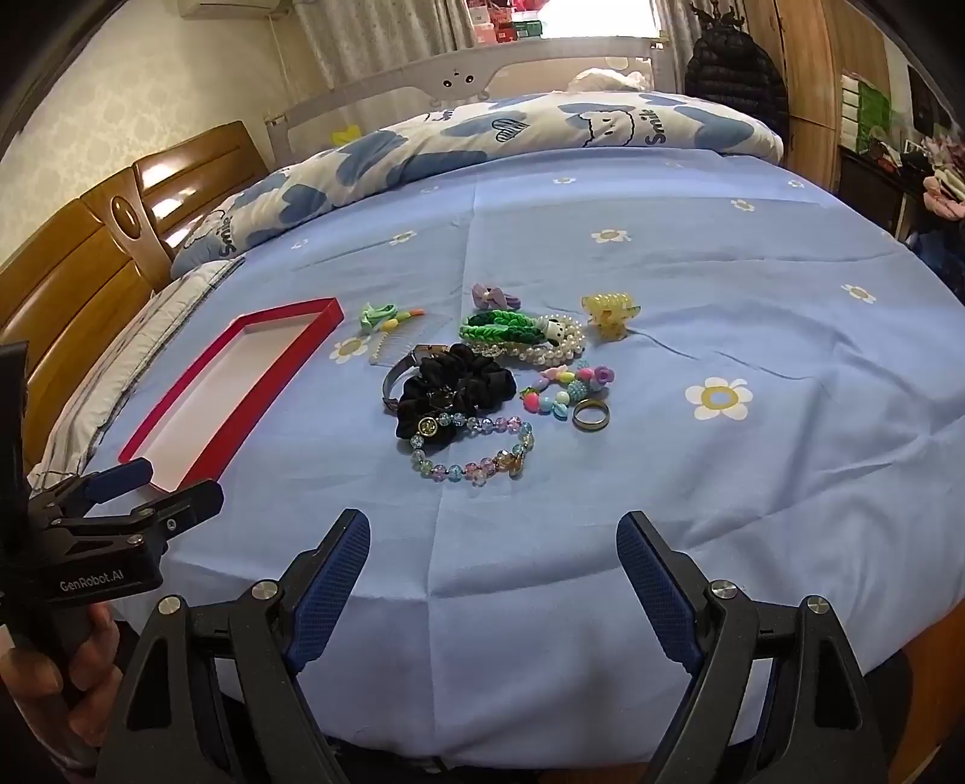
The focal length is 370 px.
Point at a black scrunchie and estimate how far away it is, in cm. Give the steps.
Location: (464, 382)
Opposite edges: (398, 402), (502, 368)
Size in pixels = √((502 - 398)² + (402 - 368)²) = 109 px
True size ≈ 7.6 cm
Depth = focal length · true size / size in pixels = 370 · 7.6 / 109 = 25.8 cm
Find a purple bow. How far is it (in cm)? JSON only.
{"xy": [487, 298], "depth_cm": 33.0}
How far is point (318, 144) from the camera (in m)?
1.322
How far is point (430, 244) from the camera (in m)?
0.501
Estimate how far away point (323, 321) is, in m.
0.377
